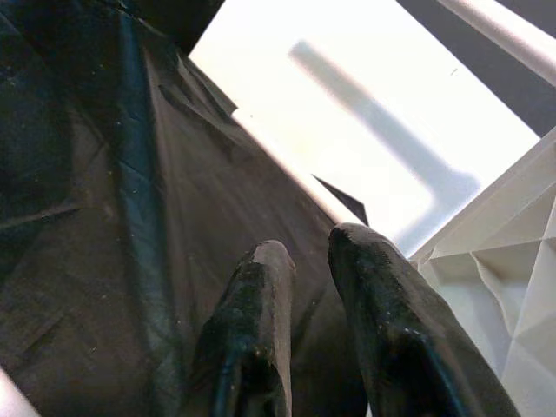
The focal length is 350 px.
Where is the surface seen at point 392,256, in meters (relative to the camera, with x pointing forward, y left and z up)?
(0.074, -0.024, -0.011)

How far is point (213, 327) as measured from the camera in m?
0.06

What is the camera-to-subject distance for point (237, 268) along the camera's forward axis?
0.08m

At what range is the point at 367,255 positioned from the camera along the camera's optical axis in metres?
0.07

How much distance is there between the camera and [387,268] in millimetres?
69

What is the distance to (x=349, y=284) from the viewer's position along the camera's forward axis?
0.249ft

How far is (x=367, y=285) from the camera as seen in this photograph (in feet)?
0.22

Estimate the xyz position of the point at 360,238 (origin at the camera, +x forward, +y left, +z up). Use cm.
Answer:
(8.1, -1.9, -0.8)

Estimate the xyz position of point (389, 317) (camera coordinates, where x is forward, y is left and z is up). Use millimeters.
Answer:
(59, -19, -19)

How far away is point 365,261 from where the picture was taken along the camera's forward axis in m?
0.07

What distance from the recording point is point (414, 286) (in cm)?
6.5

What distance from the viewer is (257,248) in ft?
0.29
